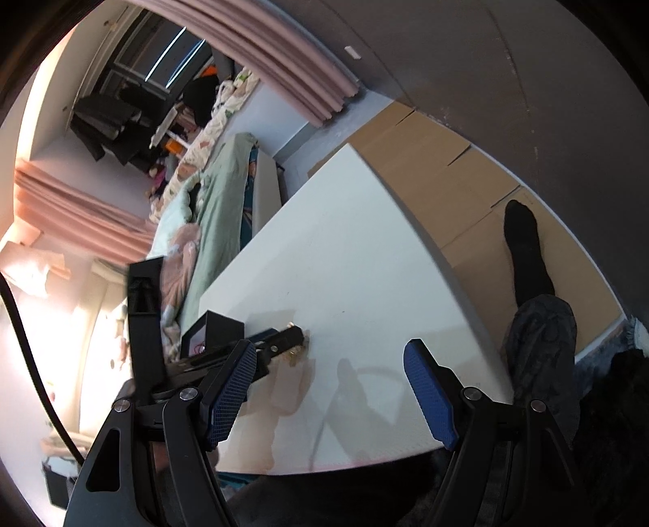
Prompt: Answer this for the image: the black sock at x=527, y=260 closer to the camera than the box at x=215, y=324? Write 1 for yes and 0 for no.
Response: 0

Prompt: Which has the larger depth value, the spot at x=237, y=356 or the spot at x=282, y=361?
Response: the spot at x=282, y=361

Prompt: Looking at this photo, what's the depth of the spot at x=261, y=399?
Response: 25.3 centimeters

